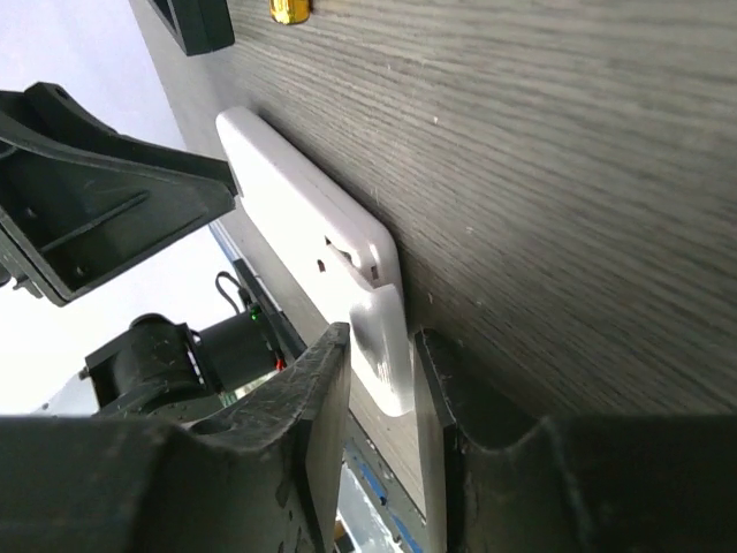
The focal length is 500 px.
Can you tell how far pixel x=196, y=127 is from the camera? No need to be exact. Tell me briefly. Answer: 43 centimeters.
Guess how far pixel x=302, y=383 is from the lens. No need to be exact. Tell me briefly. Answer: Somewhere near 10 centimeters.
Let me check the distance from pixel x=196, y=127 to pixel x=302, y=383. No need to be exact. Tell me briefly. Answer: Close to 38 centimeters.
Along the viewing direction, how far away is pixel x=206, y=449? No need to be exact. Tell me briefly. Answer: 4 centimeters, roughly.
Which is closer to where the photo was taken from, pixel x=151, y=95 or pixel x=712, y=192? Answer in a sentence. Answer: Pixel x=712, y=192 is nearer the lens.
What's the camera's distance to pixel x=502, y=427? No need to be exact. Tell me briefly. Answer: Depth: 7 centimeters.
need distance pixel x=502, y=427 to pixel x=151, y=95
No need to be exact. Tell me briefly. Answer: About 63 centimeters, straight-line.
